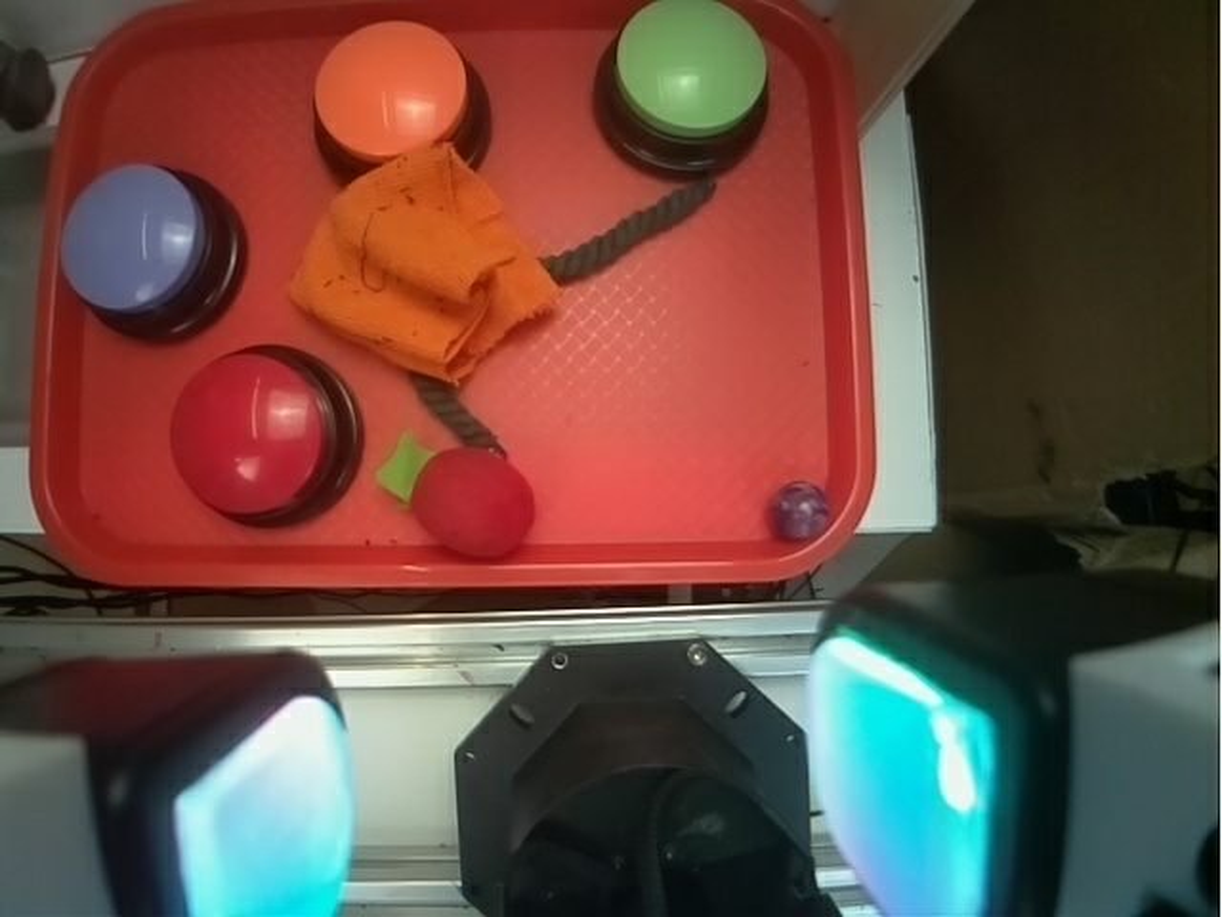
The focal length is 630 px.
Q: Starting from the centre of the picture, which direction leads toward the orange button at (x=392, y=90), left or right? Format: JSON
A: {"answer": "left"}
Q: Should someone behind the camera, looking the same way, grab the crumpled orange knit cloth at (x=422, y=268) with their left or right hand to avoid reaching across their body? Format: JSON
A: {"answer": "left"}
